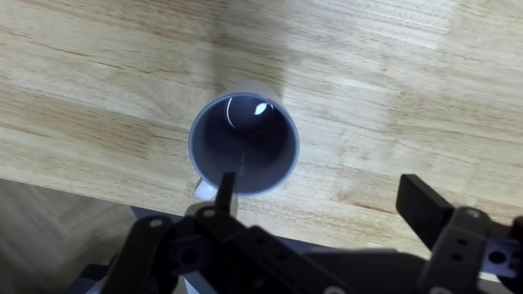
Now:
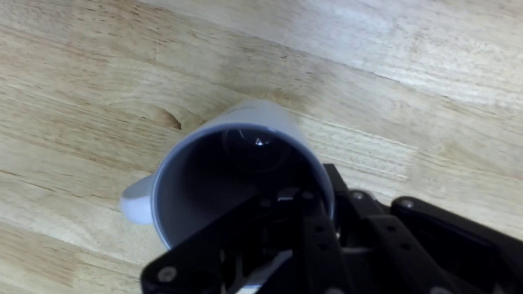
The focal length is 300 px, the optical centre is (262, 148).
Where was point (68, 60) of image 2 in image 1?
out of view
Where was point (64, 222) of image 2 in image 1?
[135, 98]
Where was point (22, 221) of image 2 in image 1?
[95, 101]
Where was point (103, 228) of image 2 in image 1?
[172, 101]
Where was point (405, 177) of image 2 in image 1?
[447, 30]
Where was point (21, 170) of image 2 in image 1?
[88, 49]
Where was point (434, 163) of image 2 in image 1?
[474, 14]
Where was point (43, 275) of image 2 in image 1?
[119, 150]
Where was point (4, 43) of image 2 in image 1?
out of view
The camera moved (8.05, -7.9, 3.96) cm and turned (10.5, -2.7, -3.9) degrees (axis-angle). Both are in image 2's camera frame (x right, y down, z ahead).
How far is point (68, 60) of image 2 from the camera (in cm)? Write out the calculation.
Same point in image 1: out of view, so can't triangulate
Depth ≈ 28.5 cm
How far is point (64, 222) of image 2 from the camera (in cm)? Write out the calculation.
Same point in image 1: (135, 98)
Lens distortion: small
With the camera's turn undone = (135, 98) rotated by (-10.5, 2.7, 3.9) degrees = (155, 146)
Parallax in x = 155 − 64 = 91 px
Pixels from centre = 155 − 262 = -107 px
Depth = (focal length × move right − pixels from centre × move ahead) / parallax = (300 × 8.05 − (-107) × 3.96) / 91 = (2415 − (-423.72)) / 91 = 2838.72 / 91 = 31.2 cm
